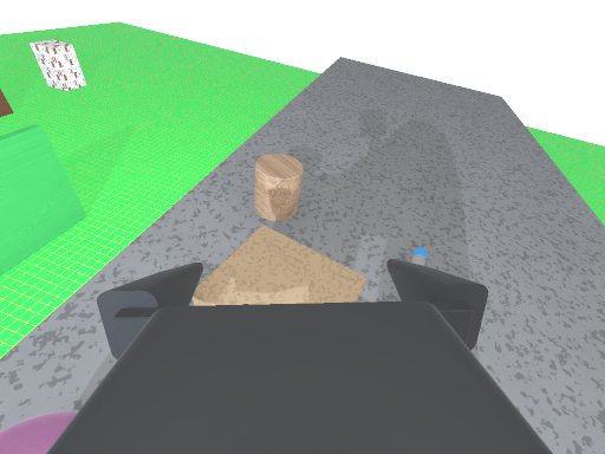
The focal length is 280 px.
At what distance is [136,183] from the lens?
1.734 meters

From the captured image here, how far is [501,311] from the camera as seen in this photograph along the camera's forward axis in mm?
270

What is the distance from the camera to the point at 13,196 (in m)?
1.124

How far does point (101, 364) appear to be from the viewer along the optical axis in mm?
186

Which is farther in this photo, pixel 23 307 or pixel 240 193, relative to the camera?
pixel 23 307

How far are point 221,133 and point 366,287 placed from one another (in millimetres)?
2405

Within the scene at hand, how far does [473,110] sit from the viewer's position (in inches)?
29.62

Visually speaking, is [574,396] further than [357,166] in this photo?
No

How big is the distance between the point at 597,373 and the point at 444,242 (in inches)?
6.44

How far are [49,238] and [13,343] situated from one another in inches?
20.11

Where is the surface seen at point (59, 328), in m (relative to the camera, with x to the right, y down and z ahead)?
(-0.174, 0.072, 0.199)

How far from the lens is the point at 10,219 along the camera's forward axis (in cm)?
113.8

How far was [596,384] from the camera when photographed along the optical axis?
0.229 m

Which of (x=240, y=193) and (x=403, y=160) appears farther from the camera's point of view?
(x=403, y=160)

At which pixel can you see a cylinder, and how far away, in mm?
(277, 186), 280 mm

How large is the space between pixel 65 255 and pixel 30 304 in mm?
253

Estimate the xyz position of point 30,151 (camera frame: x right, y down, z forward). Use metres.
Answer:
(-1.108, -0.305, 1.130)

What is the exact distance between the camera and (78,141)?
6.468 feet
